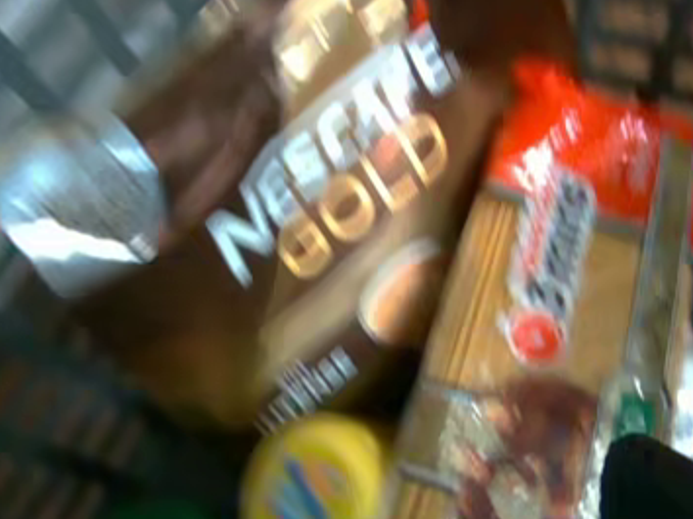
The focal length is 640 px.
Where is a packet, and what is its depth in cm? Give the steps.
Pixel: (554, 345)
Endpoints: (437, 320), (663, 390)
Span in pixels = sqrt((663 - 437)**2 + (390 - 320)**2) = 237 px
True span ~ 6.9 cm
Distance = focal length * true span / span in pixels = 640 * 6.9 / 237 = 18.6 cm
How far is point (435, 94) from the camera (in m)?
0.236
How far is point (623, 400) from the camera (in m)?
0.187
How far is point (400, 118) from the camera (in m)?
0.232
